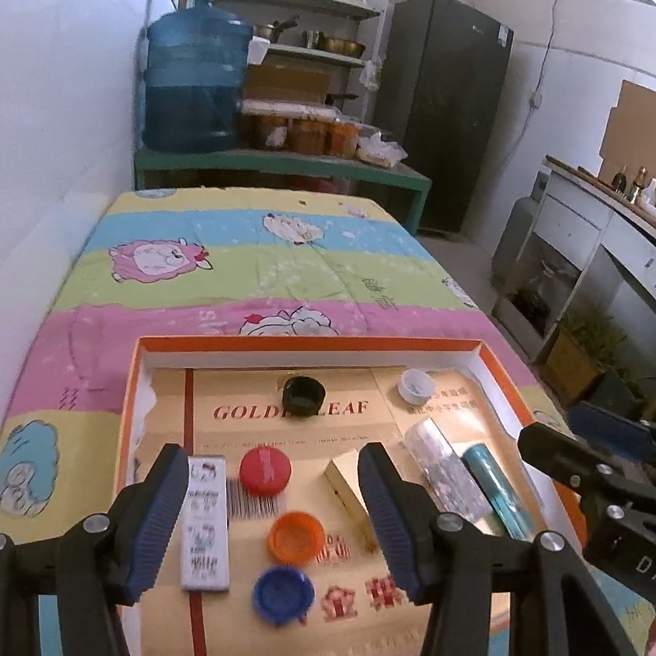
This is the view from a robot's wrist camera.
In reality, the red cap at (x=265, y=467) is 30 mm wide.
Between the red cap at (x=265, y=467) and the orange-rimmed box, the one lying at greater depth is the orange-rimmed box.
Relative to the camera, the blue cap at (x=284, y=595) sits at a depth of 157 mm.
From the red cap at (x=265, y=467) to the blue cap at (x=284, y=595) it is 74 mm.
